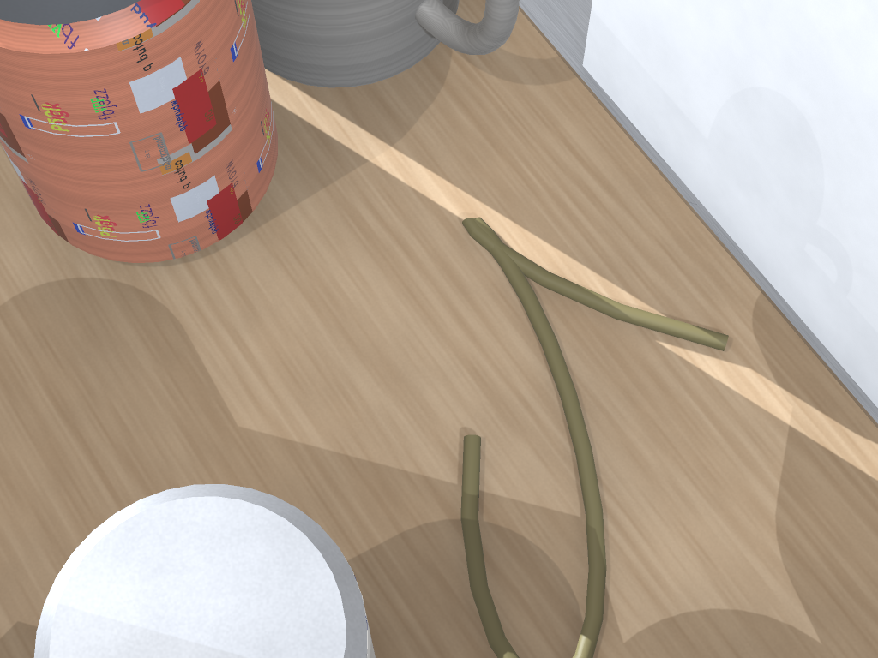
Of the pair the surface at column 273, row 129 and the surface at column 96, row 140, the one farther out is the surface at column 273, row 129.
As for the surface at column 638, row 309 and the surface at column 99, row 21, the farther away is the surface at column 638, row 309.
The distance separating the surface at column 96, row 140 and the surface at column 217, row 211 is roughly 6.0 cm.
